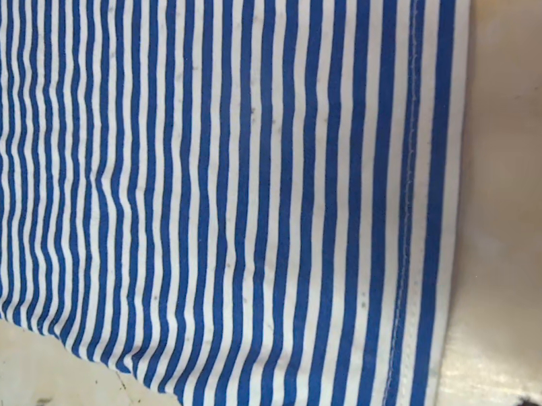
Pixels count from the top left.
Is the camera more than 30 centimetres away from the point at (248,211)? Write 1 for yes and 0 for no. 0
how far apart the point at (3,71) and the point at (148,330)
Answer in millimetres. I'd say 147 millimetres.
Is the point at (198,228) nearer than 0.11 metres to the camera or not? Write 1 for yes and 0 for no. 0
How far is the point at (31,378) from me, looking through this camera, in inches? 9.9 inches or so.
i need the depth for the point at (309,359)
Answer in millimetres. 172 millimetres.
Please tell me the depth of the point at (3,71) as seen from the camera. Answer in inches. Roughly 9.4 inches.
